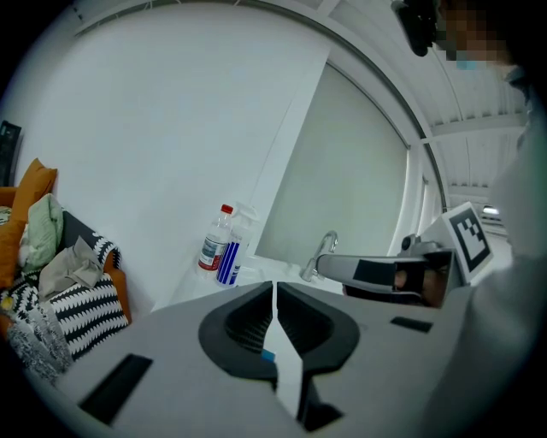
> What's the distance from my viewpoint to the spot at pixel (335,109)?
about 78.1 cm
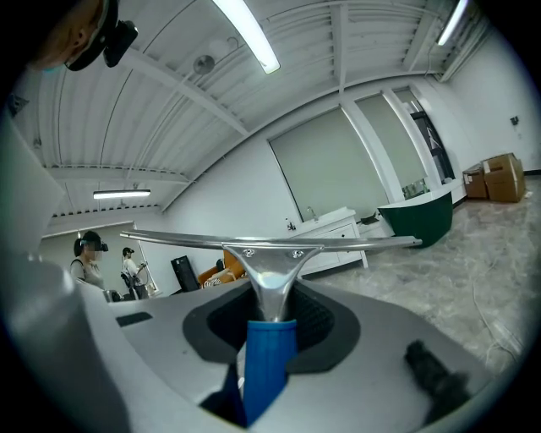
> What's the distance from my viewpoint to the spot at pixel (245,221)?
about 257.3 cm
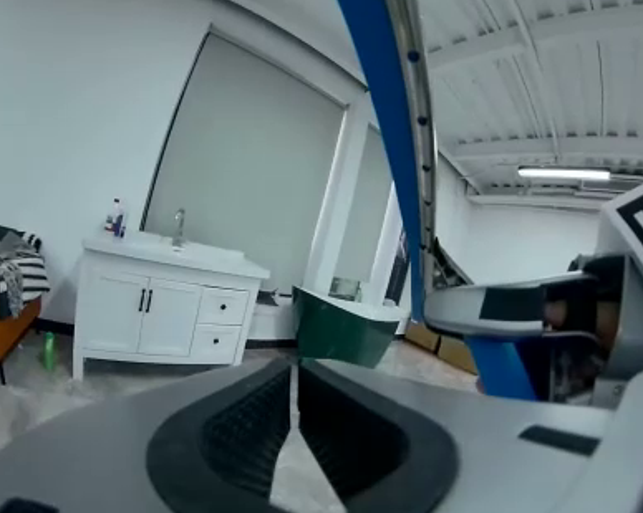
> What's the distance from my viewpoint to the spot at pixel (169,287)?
about 118.3 cm
